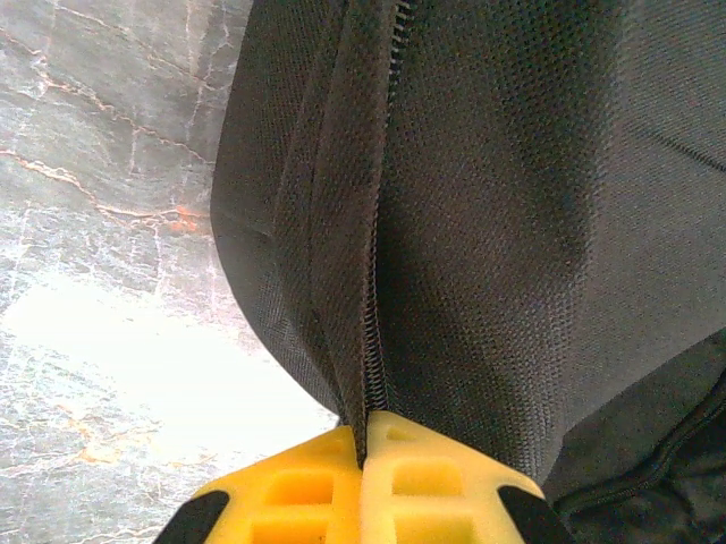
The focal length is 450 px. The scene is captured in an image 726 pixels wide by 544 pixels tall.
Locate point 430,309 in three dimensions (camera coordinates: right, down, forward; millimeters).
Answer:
(16, 8, 97)

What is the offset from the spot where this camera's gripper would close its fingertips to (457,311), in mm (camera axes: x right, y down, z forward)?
(20, -27, 1)

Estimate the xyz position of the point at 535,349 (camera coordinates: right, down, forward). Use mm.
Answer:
(37, 16, 93)

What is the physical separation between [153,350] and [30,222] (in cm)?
6.1

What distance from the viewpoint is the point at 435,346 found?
0.099 metres

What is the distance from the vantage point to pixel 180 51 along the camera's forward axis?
0.479ft

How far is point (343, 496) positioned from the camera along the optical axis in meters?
0.063

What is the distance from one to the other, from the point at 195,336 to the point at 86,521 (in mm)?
91

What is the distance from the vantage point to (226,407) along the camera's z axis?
19.1 cm

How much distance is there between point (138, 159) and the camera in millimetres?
151

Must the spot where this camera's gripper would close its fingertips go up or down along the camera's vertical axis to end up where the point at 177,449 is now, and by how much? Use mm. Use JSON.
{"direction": "down", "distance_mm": 40}

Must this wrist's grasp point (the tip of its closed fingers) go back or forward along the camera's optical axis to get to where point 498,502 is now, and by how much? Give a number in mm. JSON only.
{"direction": "back", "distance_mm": 35}

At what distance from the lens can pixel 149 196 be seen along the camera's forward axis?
0.510ft

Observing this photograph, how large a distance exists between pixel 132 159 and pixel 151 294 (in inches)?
1.93

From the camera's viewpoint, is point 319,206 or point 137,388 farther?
point 137,388

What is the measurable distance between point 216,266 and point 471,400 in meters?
0.112

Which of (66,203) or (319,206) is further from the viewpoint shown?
(66,203)

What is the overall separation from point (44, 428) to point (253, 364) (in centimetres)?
7.9

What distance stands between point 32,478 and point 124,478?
32 millimetres

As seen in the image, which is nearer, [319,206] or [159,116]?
[319,206]

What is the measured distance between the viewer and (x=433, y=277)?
0.309 ft

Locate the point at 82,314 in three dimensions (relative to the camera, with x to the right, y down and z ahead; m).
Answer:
(-0.098, 0.015, 0.158)

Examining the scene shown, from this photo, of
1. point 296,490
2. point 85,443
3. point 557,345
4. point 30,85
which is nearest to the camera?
point 296,490

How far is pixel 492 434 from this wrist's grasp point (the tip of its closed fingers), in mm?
31

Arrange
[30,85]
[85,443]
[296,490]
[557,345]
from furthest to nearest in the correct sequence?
[85,443] → [30,85] → [557,345] → [296,490]

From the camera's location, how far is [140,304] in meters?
0.165

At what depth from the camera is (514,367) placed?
9.4 centimetres
